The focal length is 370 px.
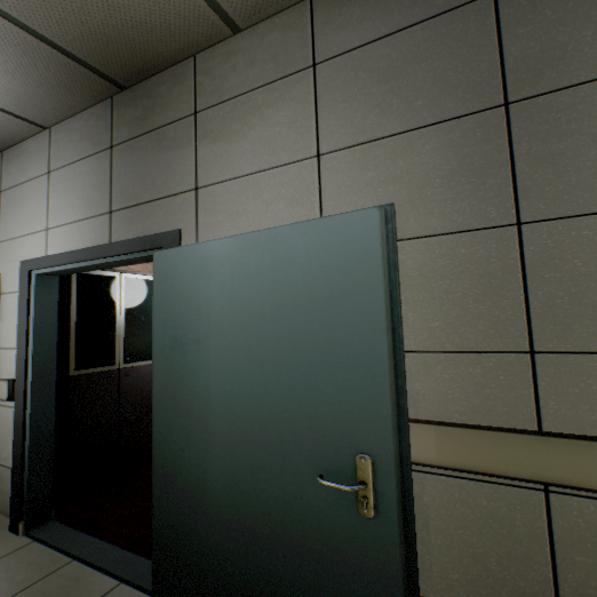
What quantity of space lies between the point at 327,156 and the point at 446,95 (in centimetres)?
57

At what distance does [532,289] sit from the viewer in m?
1.41

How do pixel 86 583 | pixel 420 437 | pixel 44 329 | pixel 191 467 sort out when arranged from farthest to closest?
pixel 44 329 → pixel 86 583 → pixel 191 467 → pixel 420 437

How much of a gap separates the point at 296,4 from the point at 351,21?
14.7 inches

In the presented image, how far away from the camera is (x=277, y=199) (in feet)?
6.32

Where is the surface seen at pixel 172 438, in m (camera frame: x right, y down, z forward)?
(-0.71, 0.78, 2.05)

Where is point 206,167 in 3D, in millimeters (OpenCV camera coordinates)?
(-561, -794, 2162)

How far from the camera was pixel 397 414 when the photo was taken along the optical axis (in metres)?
1.45

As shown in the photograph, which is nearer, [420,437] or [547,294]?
[547,294]

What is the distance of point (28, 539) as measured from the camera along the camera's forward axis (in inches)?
110

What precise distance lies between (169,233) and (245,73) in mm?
1043

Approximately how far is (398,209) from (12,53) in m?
2.50

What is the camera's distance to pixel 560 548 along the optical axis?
4.45 ft

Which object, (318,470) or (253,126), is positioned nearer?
(318,470)

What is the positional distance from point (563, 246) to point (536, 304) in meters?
0.23

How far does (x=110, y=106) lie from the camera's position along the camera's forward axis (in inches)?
103

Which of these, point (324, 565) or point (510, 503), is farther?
point (324, 565)

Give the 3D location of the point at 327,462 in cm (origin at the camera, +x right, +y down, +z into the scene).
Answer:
(12, 67, 154)

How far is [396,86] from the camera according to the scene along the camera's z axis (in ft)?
5.45

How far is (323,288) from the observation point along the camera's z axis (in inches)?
62.0

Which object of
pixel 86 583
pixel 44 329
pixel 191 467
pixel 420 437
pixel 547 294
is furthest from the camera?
pixel 44 329

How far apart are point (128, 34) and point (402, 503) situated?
2747mm

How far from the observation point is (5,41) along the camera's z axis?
2017 mm
